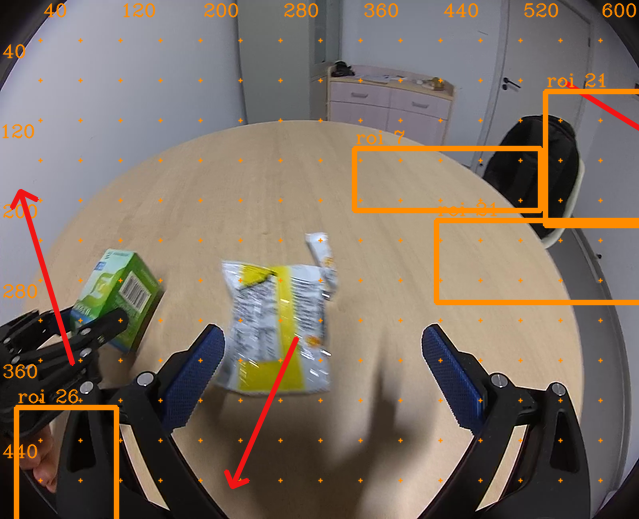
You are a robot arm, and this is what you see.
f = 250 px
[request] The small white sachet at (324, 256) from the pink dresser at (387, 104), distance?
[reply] Around 1.472 m
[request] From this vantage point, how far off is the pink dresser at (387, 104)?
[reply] Around 1.259 m
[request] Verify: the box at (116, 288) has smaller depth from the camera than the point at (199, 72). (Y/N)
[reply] Y
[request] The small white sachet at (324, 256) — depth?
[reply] Around 0.209 m
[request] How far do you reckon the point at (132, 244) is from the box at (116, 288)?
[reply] Around 0.141 m
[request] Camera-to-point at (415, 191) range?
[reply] Around 0.299 m
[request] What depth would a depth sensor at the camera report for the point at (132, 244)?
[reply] Around 0.242 m
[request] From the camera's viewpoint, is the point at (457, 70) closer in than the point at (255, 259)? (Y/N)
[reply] N
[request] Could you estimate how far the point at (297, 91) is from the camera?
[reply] Around 1.001 m
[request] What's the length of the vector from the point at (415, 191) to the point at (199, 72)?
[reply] Around 1.118 m
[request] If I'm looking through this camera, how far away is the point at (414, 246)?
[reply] Around 0.234 m
